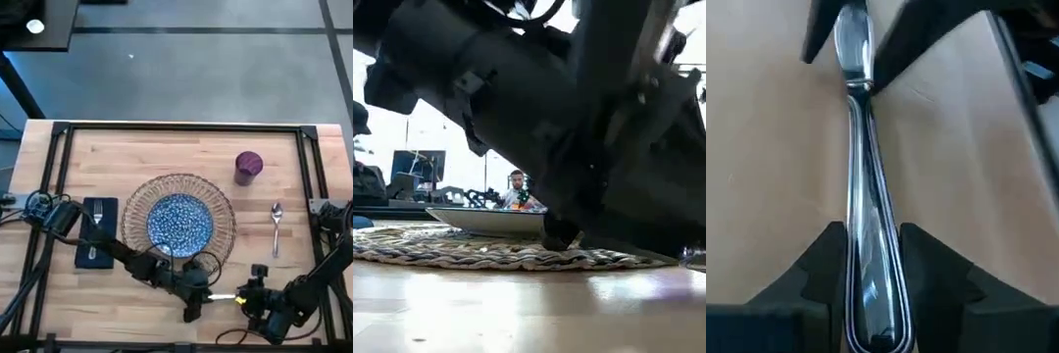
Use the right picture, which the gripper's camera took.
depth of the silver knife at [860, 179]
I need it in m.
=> 0.111 m
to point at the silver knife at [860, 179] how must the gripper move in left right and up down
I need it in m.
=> left 0.004 m and up 0.018 m
